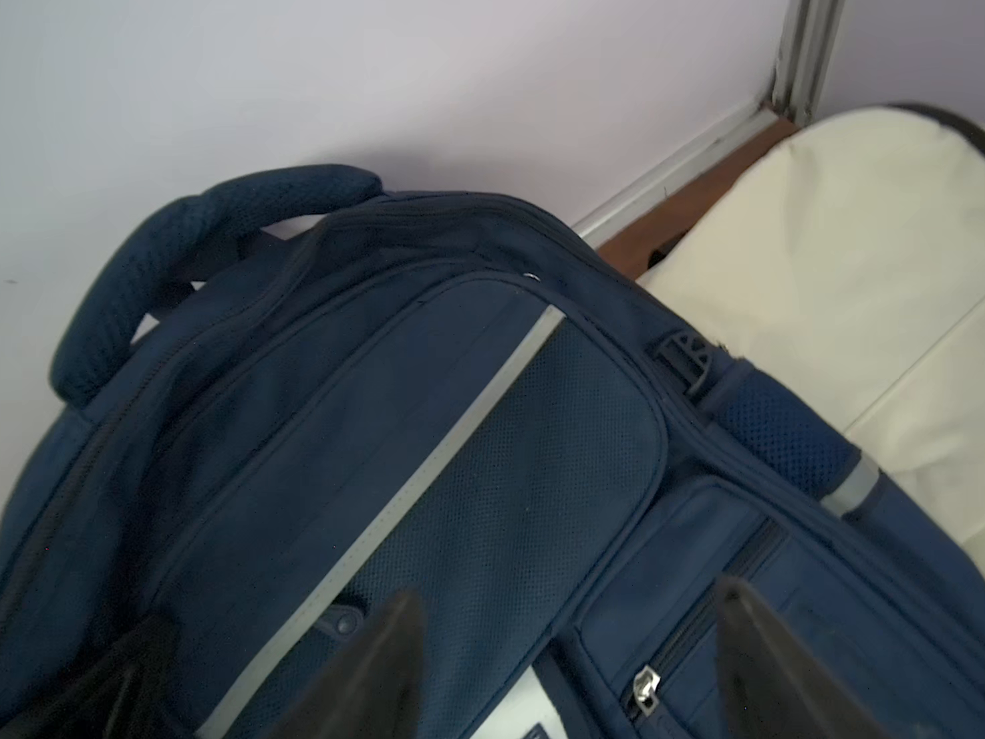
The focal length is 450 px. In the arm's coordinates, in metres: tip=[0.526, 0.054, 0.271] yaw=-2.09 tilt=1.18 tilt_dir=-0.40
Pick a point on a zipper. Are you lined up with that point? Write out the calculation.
Zipper: at (639, 701)
Spot straight below the gripper: (625, 690)
Gap right in the image ≈ 0.006 m
Gap up in the image ≈ -0.004 m
Image right, in the arm's axes = (cos(yaw), sin(yaw)) = (cos(-2.09), sin(-2.09)) = (-0.496, -0.868)
Image up, in the arm's axes = (-sin(yaw), cos(yaw)) = (0.868, -0.496)
Move = gap right × image right + gap up × image up = 0.006 × (-0.496, -0.868) + (-0.004) × (0.868, -0.496) = (-0.006, -0.003) m
New position = tip + move = (0.526, 0.054) + (-0.006, -0.003) = (0.520, 0.051) m
Distance to move = √((-0.006)² + (-0.003)²) = 0.007 m
Lined up (within 0.02 m)? 0.007 < 0.02, so yes
